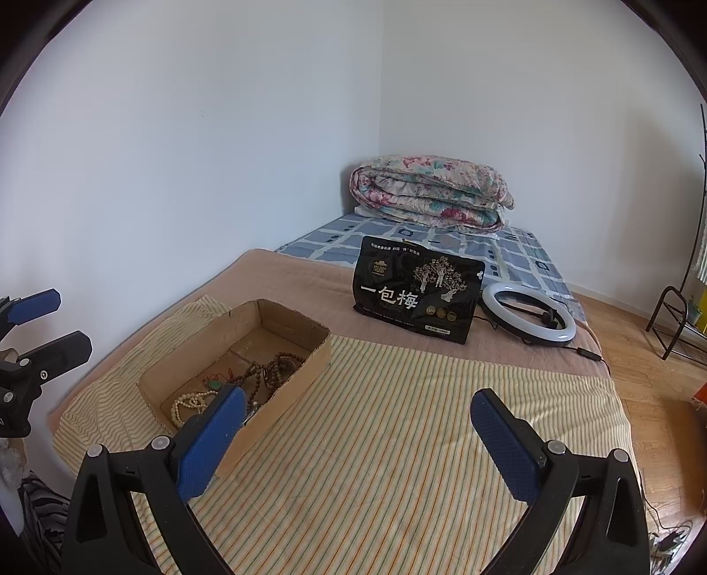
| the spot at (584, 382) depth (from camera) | 14.0 in. |
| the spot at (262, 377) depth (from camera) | 14.7 in. |
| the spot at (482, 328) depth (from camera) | 20.1 in. |
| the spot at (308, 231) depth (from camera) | 41.2 in. |
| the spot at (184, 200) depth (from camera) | 19.8 in. |
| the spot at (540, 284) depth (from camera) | 29.2 in. |
